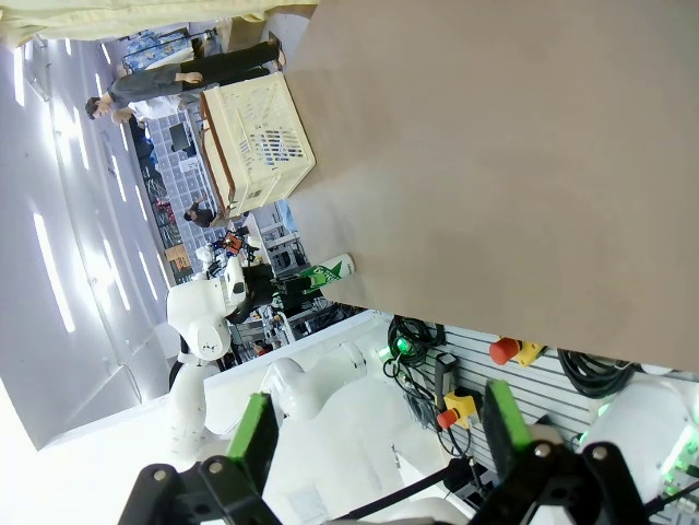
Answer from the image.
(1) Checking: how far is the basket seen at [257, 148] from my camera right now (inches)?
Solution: 31.2 inches.
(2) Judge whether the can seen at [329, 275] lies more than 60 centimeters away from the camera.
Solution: Yes.
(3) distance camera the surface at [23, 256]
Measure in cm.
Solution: 188.0 centimeters.
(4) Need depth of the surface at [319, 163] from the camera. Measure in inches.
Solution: 32.7 inches.
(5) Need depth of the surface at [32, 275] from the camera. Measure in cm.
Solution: 194.1 centimeters.
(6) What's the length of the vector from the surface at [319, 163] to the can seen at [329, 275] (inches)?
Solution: 9.7 inches.
